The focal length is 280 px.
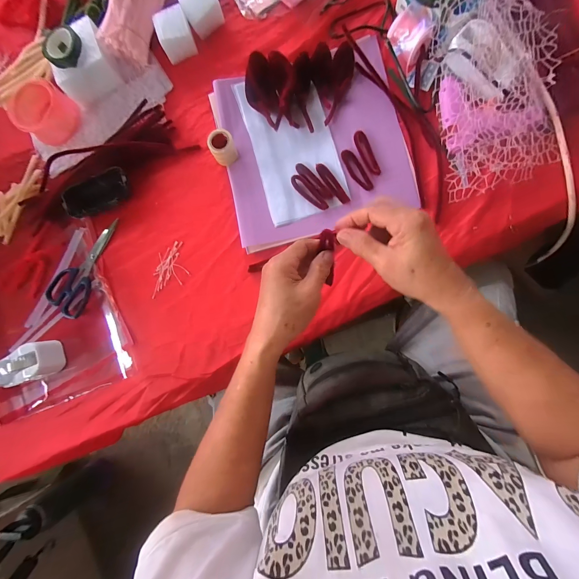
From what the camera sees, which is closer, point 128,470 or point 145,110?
point 145,110

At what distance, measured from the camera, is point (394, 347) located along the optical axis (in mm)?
455

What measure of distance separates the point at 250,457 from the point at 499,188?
0.454 meters

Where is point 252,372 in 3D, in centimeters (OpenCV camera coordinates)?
(-3.5, 7.9, 26.6)

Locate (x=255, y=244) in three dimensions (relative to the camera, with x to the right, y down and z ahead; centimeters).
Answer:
(-5.2, -6.7, 41.9)

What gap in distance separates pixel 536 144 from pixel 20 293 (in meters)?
0.802

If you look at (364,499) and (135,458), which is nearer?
(364,499)

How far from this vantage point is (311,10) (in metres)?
0.420

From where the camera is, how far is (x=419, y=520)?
0.672 feet

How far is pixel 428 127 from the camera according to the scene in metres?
0.393

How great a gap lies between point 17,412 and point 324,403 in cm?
50.6

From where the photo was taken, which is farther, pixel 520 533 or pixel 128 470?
pixel 128 470

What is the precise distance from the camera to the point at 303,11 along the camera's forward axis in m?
0.423

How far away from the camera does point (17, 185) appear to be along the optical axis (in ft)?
1.578

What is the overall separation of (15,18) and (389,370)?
84.3 centimetres

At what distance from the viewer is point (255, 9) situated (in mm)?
442

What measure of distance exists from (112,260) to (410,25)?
0.552 metres

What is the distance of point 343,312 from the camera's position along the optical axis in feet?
1.307

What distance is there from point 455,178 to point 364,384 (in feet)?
0.988

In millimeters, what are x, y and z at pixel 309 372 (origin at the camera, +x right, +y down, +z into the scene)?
(29, 123, 414)

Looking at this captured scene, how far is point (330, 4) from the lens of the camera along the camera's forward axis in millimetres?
416

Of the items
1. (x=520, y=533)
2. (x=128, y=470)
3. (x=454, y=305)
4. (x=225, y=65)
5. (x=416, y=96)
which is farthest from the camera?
(x=128, y=470)

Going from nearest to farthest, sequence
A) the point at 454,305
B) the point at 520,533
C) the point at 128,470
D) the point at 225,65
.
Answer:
the point at 520,533, the point at 454,305, the point at 225,65, the point at 128,470
